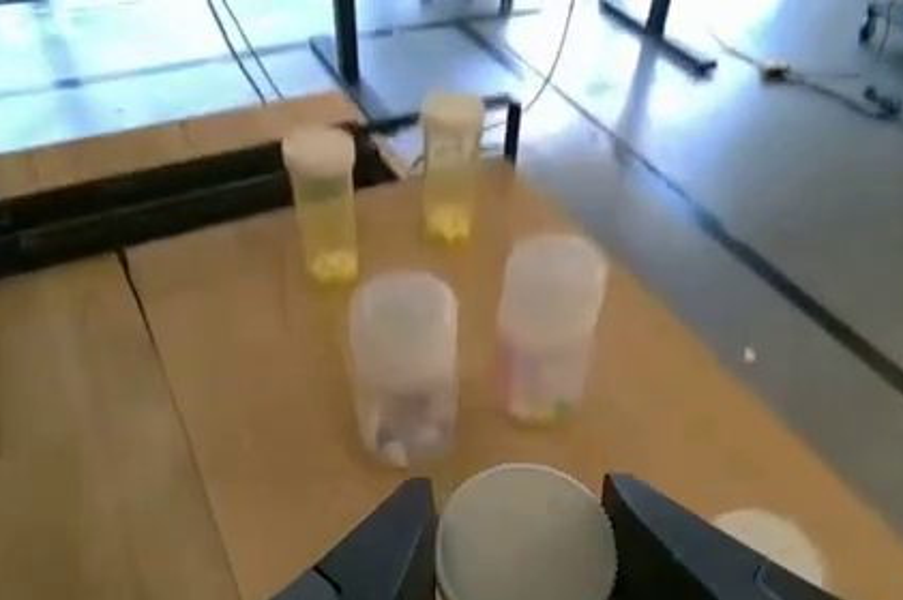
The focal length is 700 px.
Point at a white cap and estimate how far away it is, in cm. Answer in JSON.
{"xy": [318, 146], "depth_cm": 25.6}
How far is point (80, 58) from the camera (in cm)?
257.5
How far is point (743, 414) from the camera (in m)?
0.261
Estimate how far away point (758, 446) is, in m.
0.251
